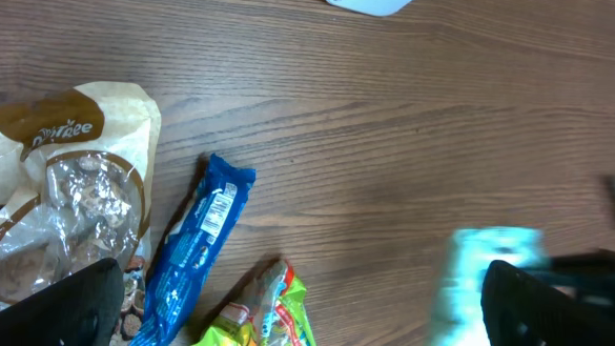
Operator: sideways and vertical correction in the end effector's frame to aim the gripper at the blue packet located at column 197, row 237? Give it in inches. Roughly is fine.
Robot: 3 inches left, 5 inches down
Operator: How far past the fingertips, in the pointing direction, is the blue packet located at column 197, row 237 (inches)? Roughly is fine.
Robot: 6 inches
